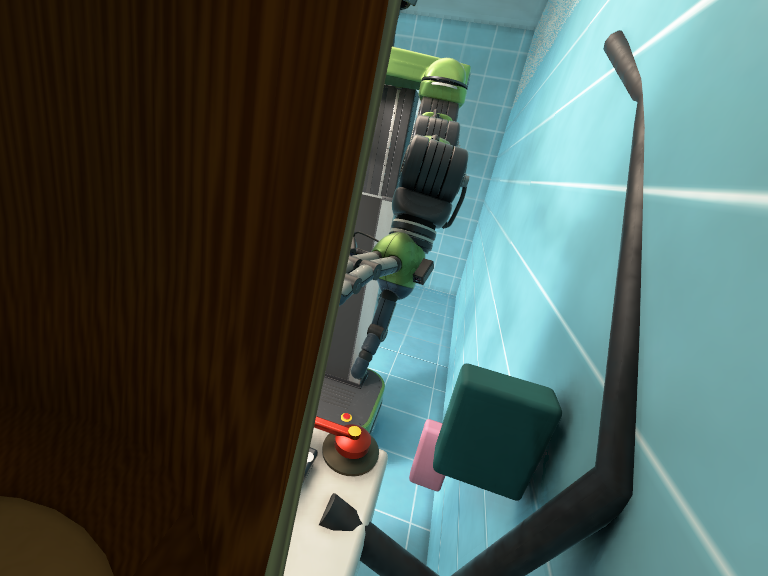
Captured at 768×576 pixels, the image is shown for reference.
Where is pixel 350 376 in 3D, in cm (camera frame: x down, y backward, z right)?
(42.8, -159.5, -16.2)

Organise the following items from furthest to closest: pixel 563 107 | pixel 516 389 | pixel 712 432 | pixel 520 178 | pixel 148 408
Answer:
pixel 520 178
pixel 563 107
pixel 516 389
pixel 148 408
pixel 712 432

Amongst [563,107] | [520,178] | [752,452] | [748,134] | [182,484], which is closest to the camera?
[752,452]

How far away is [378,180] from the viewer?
127.8cm

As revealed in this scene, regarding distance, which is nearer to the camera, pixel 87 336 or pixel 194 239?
pixel 194 239

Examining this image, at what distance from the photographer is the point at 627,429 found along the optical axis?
1.038ft

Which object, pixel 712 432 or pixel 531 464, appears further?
pixel 531 464

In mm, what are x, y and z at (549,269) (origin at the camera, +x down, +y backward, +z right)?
(-39, -703, 353)

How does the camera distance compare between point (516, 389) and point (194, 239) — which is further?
point (516, 389)

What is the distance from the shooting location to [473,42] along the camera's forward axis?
10.041 ft

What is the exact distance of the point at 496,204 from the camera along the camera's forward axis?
7.026ft

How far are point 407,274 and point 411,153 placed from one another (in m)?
0.143

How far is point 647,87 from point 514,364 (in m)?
0.558

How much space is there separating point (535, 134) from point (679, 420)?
1.376m

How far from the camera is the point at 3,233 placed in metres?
0.354

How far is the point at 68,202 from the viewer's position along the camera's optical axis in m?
0.344

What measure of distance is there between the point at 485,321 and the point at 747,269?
3.633ft

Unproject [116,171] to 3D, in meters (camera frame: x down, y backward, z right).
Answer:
(-0.114, -0.323, -0.262)

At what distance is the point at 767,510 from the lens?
0.624 ft

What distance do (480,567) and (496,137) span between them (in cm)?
353.5

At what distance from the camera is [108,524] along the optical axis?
1.166 ft

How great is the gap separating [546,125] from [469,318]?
1.057 meters

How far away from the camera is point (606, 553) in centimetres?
30.9
